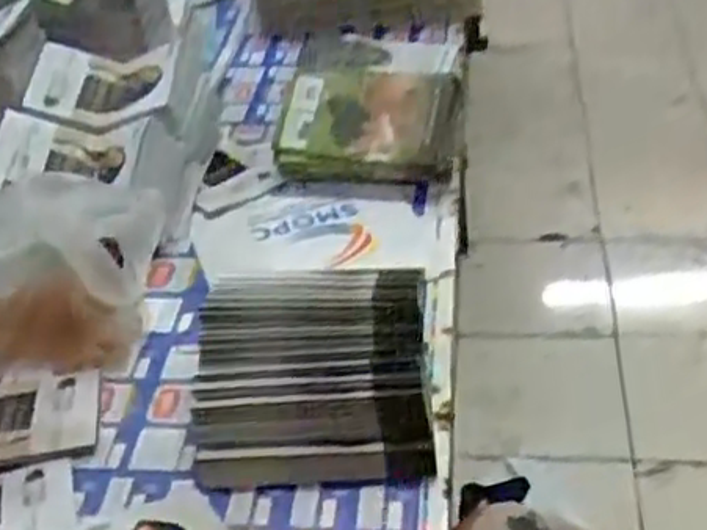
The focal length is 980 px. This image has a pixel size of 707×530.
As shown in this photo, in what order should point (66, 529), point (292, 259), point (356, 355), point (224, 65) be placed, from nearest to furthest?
point (66, 529)
point (356, 355)
point (292, 259)
point (224, 65)

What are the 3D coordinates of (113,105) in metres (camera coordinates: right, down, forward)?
(-0.266, -0.177, 1.079)

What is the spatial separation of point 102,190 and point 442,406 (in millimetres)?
330

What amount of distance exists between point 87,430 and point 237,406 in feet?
0.47

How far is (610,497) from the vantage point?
1.58 metres

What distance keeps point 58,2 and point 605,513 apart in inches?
43.66

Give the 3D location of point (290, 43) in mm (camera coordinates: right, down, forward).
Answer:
(-88, -311, 1370)

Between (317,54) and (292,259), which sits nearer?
(292,259)

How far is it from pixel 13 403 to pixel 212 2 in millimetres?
872

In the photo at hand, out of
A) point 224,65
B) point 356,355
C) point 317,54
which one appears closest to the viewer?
point 356,355

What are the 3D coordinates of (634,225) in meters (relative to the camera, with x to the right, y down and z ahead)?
(0.611, -0.087, 2.148)

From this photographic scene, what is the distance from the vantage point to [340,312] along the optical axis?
0.80 meters

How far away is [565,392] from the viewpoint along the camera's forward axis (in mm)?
1741

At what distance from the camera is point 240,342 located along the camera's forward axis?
0.77 metres

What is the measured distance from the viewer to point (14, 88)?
3.637 feet

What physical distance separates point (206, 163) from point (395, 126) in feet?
0.73

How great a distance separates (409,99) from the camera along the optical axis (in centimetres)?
104.2

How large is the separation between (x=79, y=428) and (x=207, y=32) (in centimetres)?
83.3

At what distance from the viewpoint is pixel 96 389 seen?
833 mm

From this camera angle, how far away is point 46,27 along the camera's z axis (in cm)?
113.6

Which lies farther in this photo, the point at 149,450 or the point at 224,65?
the point at 224,65

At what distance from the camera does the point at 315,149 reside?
3.424 ft

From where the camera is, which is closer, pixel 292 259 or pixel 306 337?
pixel 306 337
